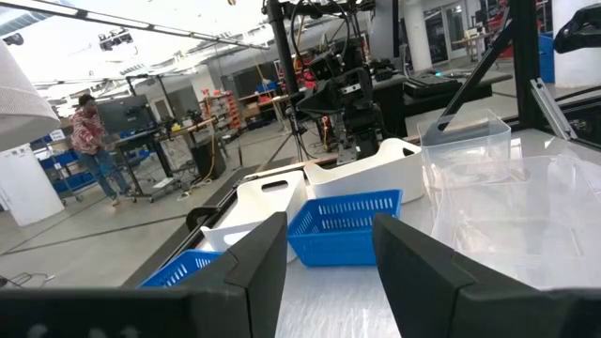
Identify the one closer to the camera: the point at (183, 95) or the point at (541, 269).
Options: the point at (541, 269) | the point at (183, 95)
the point at (541, 269)
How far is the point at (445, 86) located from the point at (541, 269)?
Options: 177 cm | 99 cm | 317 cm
99 cm
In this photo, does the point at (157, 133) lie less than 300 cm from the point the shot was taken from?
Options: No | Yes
No
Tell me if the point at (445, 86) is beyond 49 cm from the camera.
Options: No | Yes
Yes
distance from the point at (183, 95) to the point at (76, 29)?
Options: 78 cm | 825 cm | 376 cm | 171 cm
171 cm
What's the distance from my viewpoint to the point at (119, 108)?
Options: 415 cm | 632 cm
415 cm
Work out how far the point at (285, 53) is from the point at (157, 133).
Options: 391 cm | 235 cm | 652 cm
391 cm
